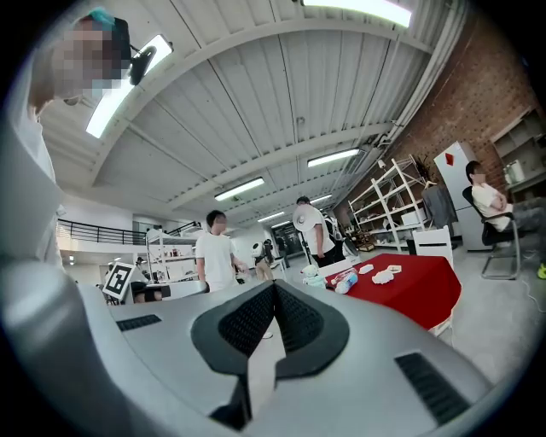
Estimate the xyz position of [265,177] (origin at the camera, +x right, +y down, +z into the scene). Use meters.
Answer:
(-0.268, -1.031, 3.269)

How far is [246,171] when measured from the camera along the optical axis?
2.464m

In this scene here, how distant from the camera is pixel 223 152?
2.025 meters

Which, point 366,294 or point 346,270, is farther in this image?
point 346,270

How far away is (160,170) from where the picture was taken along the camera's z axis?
1.778 meters

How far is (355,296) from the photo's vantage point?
50.7 cm

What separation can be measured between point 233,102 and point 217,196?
1886 millimetres

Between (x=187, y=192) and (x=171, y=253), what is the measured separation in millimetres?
1399

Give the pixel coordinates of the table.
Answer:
(414,286)

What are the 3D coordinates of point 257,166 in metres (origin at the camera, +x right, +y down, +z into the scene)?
(-0.371, -0.998, 2.426)

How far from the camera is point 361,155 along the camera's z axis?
2906mm

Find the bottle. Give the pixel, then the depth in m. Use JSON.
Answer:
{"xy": [345, 280], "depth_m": 0.605}

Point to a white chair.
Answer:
(431, 241)

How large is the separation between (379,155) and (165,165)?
16.555 ft

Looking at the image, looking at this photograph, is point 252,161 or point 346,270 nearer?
point 346,270

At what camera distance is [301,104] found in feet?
4.972

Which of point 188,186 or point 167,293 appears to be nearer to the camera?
point 167,293

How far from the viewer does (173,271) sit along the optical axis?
88.87 inches

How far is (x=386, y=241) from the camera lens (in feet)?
10.453

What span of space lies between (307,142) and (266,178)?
143.7 cm
